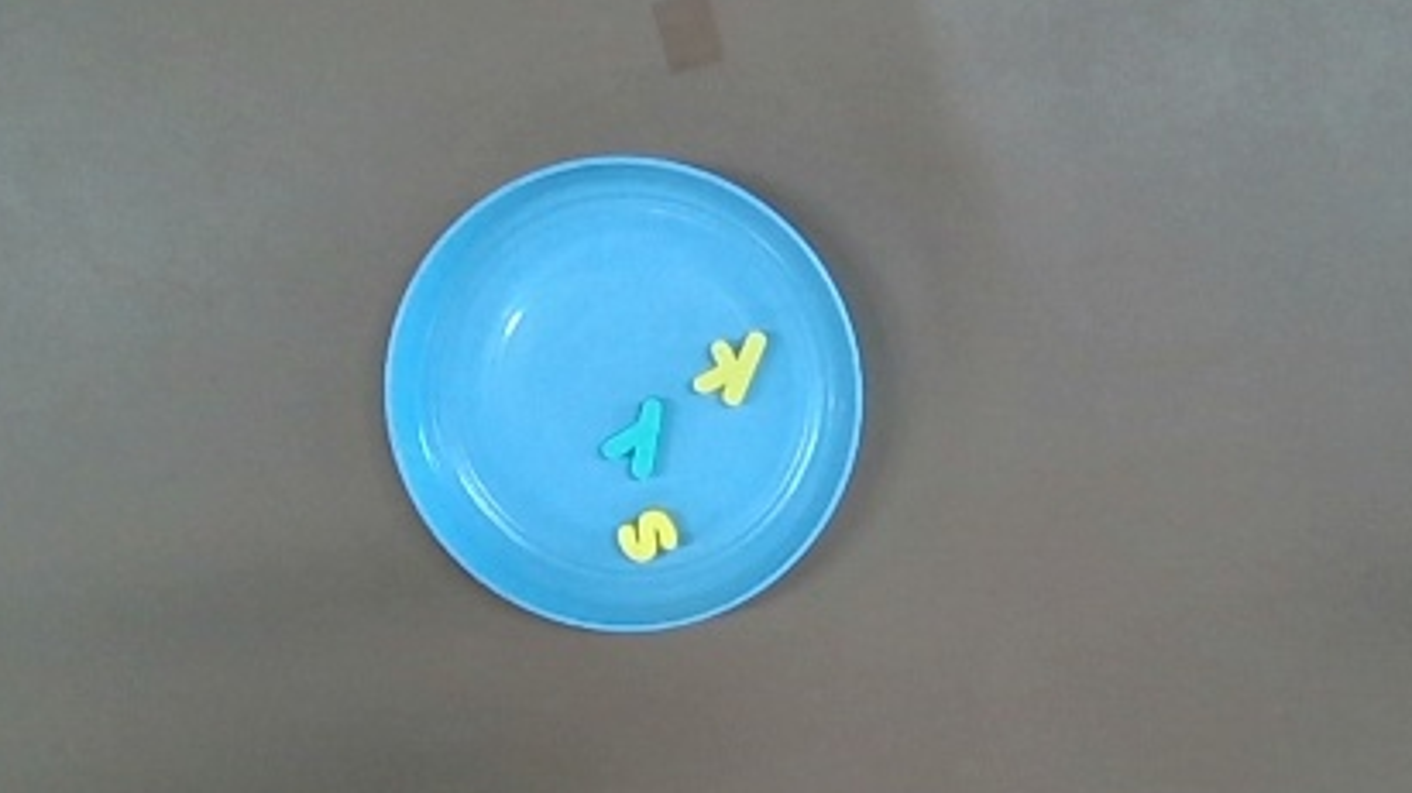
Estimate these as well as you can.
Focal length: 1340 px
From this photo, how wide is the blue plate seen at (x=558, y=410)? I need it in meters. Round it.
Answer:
0.20 m
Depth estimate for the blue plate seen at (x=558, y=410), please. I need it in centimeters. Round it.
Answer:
57 cm
